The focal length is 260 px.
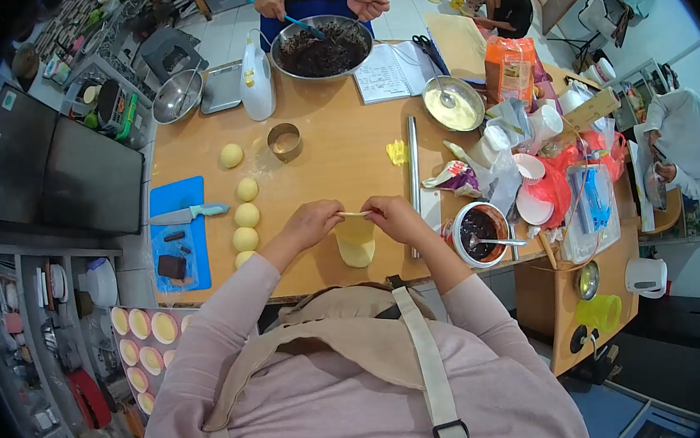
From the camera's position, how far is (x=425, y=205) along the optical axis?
60.0 centimetres

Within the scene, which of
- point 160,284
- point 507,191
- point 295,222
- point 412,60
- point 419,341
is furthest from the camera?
point 412,60

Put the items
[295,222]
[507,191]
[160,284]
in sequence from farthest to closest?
[160,284] > [507,191] > [295,222]

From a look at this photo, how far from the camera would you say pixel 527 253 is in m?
0.598

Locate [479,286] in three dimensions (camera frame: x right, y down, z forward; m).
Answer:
(0.201, 0.103, 0.351)

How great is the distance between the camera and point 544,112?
0.513 meters

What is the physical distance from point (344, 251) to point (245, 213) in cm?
24.9

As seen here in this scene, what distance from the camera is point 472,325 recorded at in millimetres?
336

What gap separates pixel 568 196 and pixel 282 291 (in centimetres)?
78.3

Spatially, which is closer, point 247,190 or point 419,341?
point 419,341

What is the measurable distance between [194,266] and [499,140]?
0.804 meters

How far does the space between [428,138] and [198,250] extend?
65.6 centimetres

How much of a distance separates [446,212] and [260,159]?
481mm

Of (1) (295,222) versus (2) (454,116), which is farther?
(2) (454,116)

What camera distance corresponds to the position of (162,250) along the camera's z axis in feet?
1.876

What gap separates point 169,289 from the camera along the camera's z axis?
1.802 feet

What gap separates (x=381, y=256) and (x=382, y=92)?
1.426 feet

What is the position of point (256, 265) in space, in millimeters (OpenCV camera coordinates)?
(-149, 72, 382)

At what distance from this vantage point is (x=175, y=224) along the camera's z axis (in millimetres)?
577

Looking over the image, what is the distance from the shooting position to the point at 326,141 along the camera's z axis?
616 mm

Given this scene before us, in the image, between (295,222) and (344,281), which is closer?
(295,222)

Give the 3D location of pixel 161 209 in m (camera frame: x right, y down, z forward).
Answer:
(-0.533, -0.033, 0.581)

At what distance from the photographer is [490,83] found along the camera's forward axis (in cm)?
55.9
